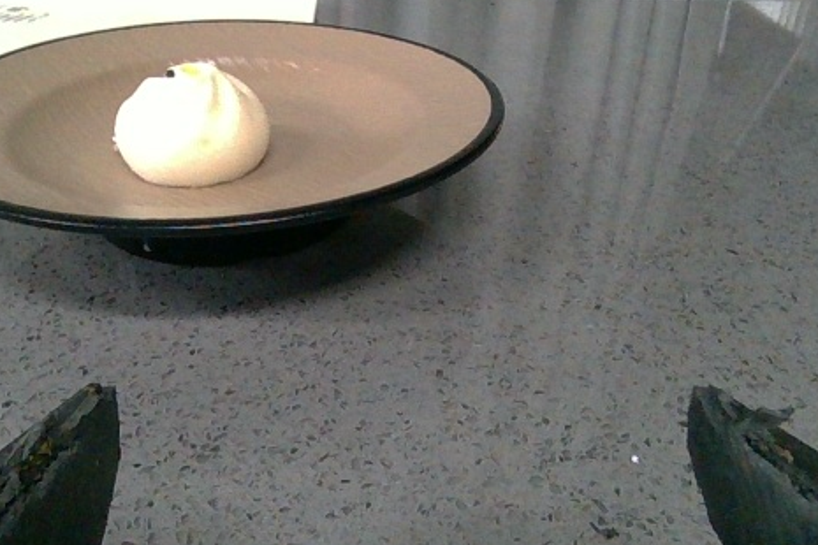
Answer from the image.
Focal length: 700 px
Determine whether the plate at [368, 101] is within 50 cm of the end-effector fingertips.
yep

Operator question: is the bun on the right of the gripper?
nope

How far is the bun in front of your fingers, counting only the direction they point (cm)? No need to be exact.
16 cm

